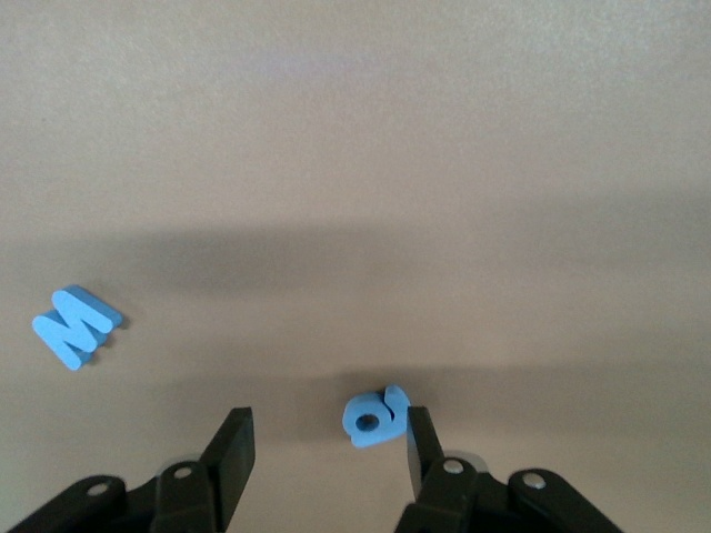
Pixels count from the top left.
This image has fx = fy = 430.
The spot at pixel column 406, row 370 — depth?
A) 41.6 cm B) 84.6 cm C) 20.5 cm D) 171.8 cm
C) 20.5 cm
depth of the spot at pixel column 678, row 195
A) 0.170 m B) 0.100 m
A) 0.170 m
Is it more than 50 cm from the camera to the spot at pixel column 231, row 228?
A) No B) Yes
A) No
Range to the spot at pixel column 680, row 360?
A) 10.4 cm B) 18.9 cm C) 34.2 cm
B) 18.9 cm
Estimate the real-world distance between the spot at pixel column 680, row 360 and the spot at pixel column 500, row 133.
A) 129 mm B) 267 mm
A) 129 mm
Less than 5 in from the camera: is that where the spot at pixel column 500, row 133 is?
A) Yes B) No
B) No
